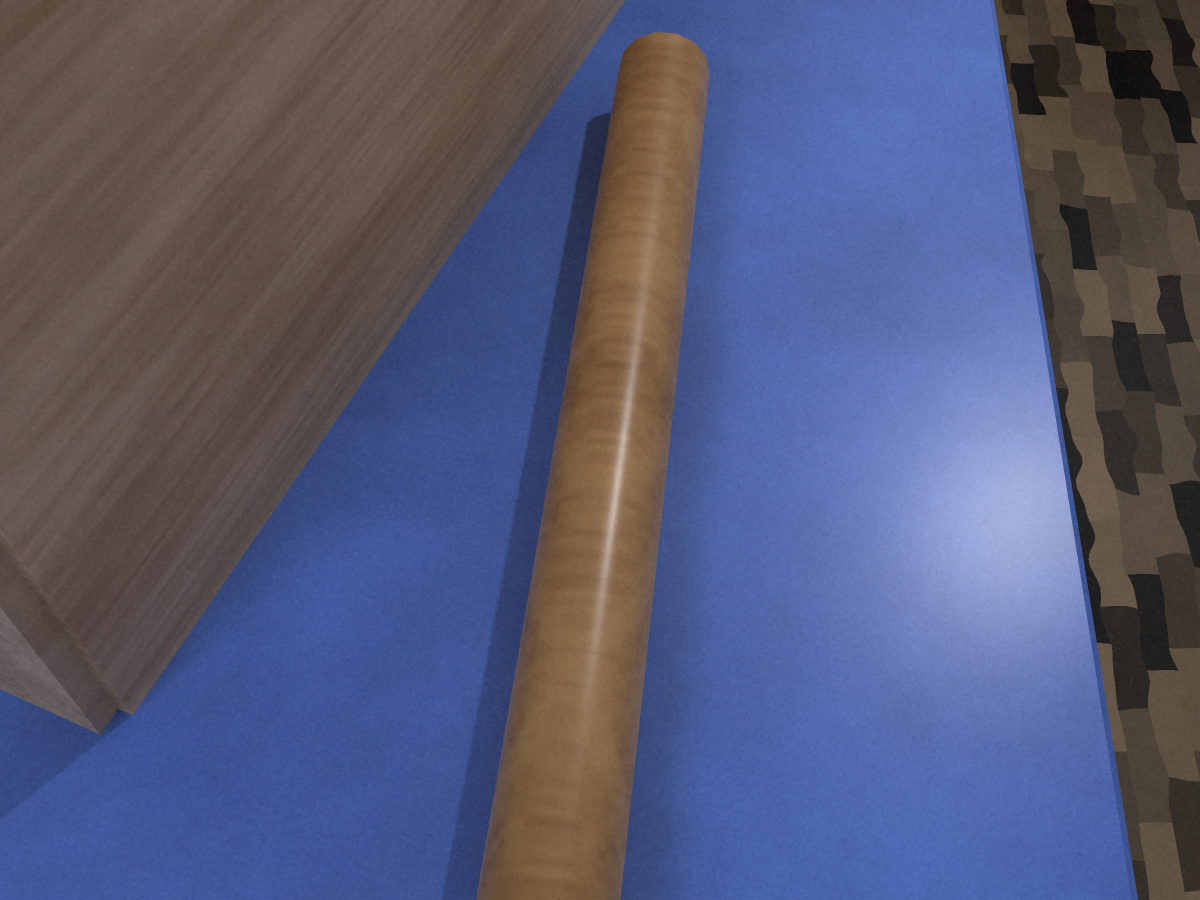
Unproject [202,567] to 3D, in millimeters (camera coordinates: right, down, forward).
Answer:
(-82, 24, 265)

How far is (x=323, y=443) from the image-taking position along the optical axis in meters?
0.30

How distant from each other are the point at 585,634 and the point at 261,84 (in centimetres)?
11.5

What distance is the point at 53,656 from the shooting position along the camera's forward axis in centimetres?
23.2

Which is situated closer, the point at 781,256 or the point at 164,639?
the point at 164,639

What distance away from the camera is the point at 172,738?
0.26 meters

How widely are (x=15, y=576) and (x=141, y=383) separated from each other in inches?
1.50

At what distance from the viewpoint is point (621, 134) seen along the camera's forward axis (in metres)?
0.32

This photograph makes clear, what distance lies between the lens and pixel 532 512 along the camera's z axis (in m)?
0.29

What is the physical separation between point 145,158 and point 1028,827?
19.8cm

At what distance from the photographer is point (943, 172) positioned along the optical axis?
35.0cm

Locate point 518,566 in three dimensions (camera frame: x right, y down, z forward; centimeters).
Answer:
(-1.8, 2.5, 27.8)

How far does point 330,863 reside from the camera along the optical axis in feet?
0.79

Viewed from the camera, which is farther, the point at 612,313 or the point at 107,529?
the point at 612,313

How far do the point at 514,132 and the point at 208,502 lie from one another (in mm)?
141

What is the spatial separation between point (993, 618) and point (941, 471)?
1.49 inches

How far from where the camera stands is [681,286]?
30.1cm

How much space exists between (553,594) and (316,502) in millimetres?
69

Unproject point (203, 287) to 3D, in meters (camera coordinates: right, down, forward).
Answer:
(-0.071, -0.029, 0.231)

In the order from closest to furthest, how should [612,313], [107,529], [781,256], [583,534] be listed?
[107,529]
[583,534]
[612,313]
[781,256]

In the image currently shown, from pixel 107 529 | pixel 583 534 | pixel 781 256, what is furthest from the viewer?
pixel 781 256

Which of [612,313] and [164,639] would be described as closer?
[164,639]

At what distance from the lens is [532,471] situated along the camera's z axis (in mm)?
293
